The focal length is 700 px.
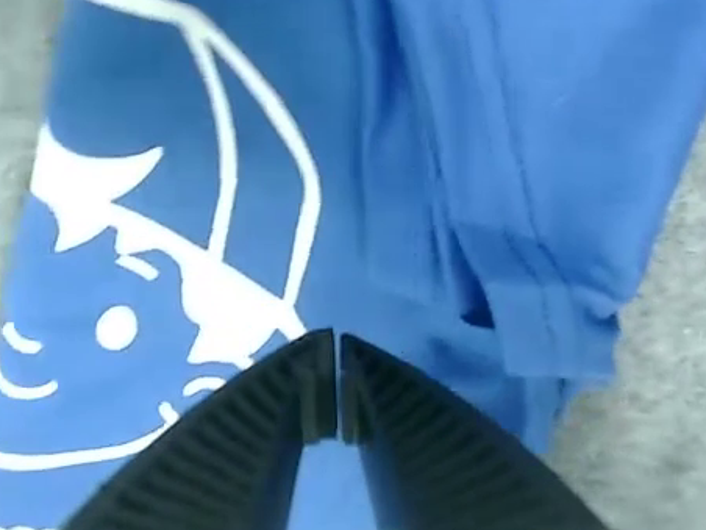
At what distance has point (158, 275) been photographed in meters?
0.18

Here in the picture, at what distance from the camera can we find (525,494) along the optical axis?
9.1 centimetres

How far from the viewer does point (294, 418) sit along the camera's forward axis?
0.377ft

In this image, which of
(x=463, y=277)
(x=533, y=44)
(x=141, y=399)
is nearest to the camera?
(x=533, y=44)

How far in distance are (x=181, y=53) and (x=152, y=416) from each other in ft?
0.32

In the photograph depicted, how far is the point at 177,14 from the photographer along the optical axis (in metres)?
0.15

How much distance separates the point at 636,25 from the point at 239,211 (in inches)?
3.81

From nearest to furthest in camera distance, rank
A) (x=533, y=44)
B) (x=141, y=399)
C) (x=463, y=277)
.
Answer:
(x=533, y=44), (x=463, y=277), (x=141, y=399)

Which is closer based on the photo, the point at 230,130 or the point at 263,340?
the point at 230,130

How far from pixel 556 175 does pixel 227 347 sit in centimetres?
9.3

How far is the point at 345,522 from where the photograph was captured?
0.700ft

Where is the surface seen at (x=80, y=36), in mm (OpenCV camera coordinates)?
(-58, -49, 150)

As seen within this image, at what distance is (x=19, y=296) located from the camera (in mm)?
178

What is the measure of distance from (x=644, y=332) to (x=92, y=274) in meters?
0.14

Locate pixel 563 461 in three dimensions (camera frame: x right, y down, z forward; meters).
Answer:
(0.059, 0.055, 0.201)

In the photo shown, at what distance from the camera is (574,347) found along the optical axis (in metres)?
0.16

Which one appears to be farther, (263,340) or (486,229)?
(263,340)

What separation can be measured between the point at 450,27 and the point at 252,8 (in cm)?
4.3

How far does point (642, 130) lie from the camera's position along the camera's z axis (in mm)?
146

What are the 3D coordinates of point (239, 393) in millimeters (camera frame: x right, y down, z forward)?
(-18, 20, 113)

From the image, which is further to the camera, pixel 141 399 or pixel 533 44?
pixel 141 399

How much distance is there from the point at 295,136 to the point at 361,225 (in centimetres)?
2.7

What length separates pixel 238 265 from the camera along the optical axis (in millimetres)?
176
